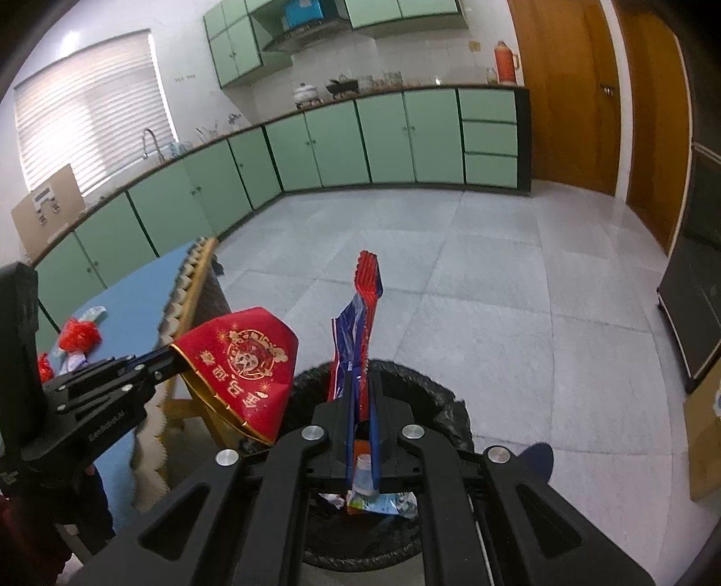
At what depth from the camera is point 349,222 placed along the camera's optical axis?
1.647 metres

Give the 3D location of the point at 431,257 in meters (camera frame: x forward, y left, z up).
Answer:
(1.211, -0.320, 0.227)

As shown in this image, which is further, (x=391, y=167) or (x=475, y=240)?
(x=391, y=167)

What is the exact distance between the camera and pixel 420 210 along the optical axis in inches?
63.64

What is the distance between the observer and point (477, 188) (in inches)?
67.52

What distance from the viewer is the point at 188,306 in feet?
1.135

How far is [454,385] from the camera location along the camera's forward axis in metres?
0.720

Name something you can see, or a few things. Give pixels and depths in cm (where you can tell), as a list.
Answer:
- red packet (244, 361): 17.5 cm
- cardboard box (703, 446)
- blue snack bag (361, 316)

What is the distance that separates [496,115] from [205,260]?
5.988ft

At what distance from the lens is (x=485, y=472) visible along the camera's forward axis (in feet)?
0.197

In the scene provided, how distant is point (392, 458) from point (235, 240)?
83.44 inches

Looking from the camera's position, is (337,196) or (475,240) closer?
(475,240)

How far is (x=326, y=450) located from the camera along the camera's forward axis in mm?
73

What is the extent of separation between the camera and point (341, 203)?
6.436 ft

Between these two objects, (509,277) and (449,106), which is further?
(449,106)

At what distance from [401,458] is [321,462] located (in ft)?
0.075

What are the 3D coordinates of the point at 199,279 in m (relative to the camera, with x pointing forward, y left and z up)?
(0.411, 0.274, 0.047)

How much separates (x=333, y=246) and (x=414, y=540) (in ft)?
4.488
